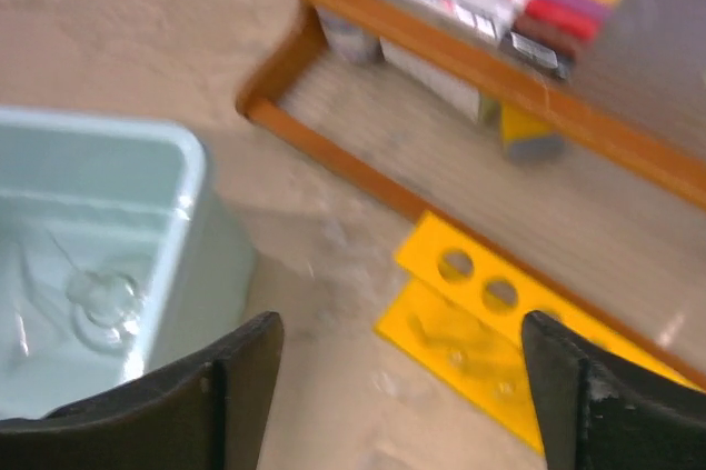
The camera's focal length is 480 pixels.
If one sentence says the teal bin at (x=91, y=251) is not left of centre and another says the teal bin at (x=91, y=251) is not right of centre, which sentence is wrong, the first or the second?
the first

If this photo were rotated 90 degrees clockwise, would the teal bin at (x=91, y=251) end up nearer the top or bottom?
top

